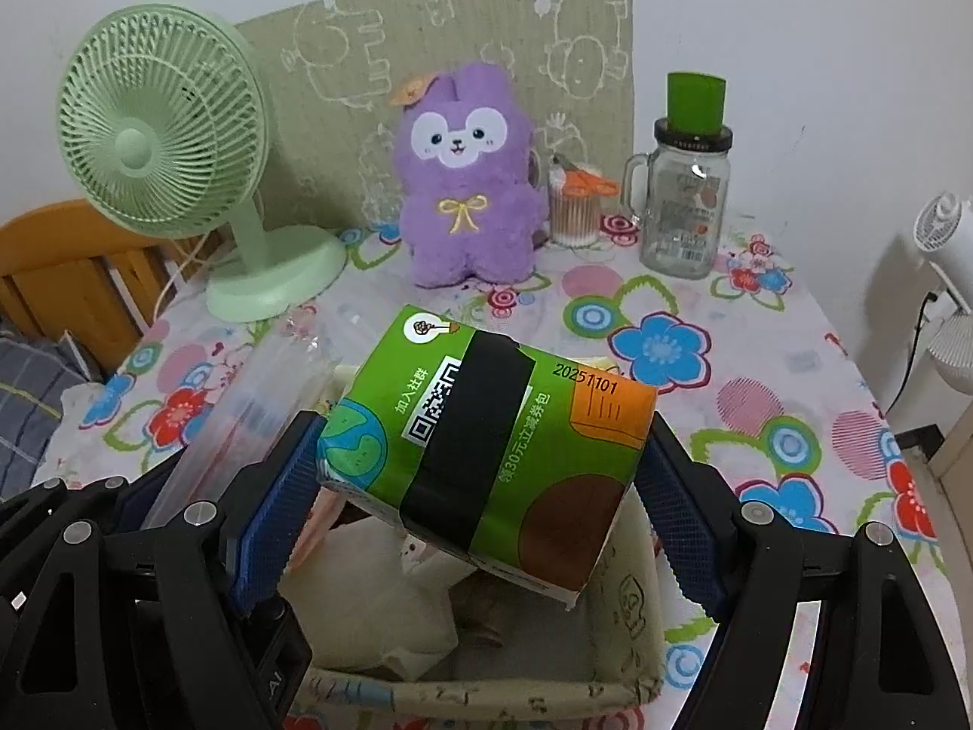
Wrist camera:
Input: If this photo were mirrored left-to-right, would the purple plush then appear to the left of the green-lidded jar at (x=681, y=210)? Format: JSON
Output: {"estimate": "no"}
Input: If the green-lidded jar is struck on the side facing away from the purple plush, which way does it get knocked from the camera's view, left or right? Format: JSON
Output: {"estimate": "left"}
